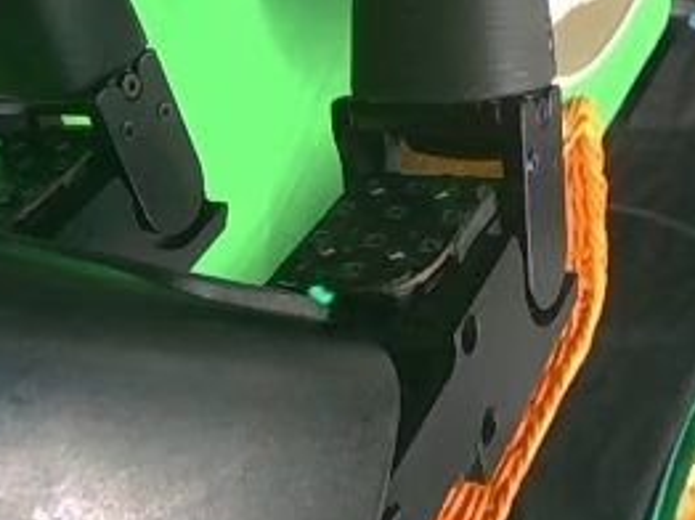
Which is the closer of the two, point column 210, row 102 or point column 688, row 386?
Point column 210, row 102

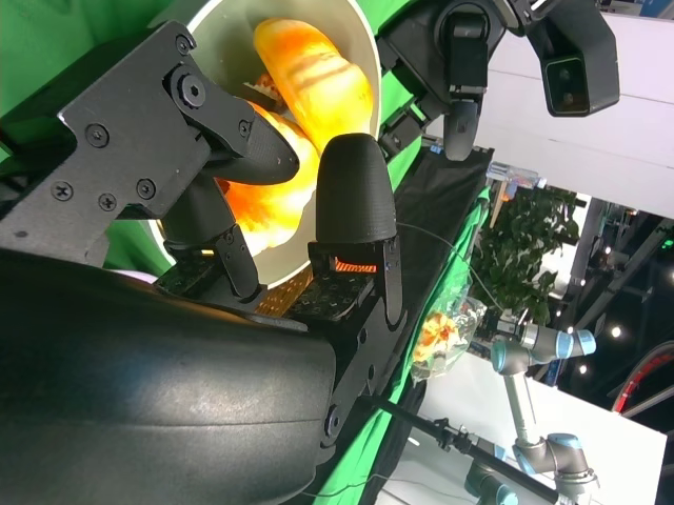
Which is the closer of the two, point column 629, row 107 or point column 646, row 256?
Point column 629, row 107

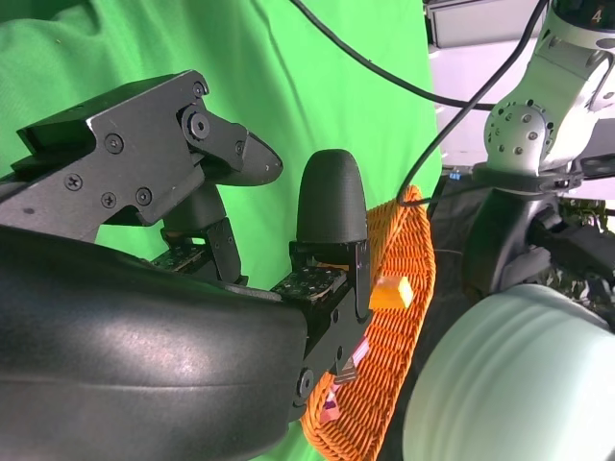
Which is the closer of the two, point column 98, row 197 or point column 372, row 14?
Point column 98, row 197

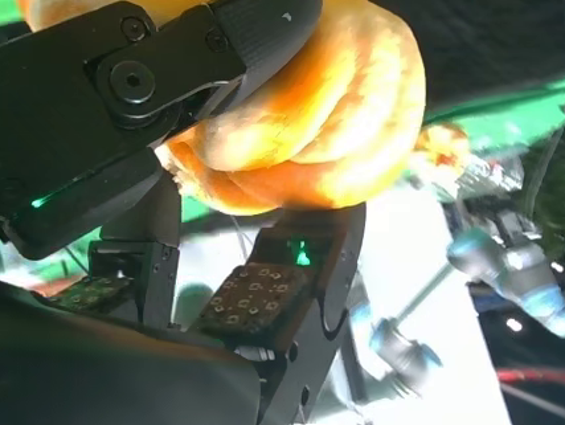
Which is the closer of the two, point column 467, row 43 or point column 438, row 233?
Point column 467, row 43

